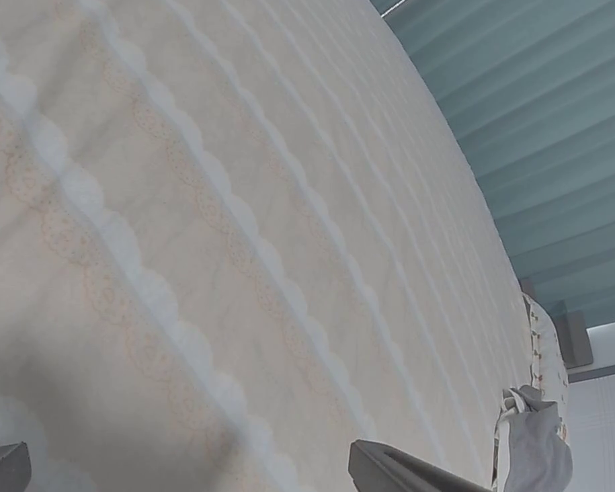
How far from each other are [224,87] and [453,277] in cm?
42.0

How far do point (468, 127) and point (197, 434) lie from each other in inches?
64.70

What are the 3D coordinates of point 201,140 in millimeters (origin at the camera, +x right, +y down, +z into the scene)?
(-57, -61, 189)

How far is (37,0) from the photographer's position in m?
0.130

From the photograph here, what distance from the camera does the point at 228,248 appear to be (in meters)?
0.178

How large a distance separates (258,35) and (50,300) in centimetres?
29.5

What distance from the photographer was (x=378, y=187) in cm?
37.4

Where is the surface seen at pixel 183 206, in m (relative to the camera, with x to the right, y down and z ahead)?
(-0.059, -0.020, 0.163)

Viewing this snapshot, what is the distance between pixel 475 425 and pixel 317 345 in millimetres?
375

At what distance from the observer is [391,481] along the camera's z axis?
2.98 inches

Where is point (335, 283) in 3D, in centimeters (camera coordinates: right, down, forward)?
(2.0, 2.6, 24.8)

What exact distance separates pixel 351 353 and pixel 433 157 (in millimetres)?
557

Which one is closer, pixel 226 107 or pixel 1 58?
pixel 1 58

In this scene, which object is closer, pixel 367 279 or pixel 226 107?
pixel 226 107

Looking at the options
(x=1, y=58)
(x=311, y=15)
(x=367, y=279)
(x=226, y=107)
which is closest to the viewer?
(x=1, y=58)

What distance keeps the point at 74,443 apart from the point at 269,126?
0.748ft

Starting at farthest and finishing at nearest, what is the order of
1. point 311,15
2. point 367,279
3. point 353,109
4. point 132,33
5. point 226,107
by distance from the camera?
point 311,15 > point 353,109 > point 367,279 > point 226,107 > point 132,33

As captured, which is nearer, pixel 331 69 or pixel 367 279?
pixel 367 279

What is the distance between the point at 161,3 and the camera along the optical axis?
0.679 ft

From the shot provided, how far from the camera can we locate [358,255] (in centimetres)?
28.8

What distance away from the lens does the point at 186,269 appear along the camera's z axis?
15.2 centimetres

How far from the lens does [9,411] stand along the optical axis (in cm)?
7.4

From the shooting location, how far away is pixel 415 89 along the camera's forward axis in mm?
898
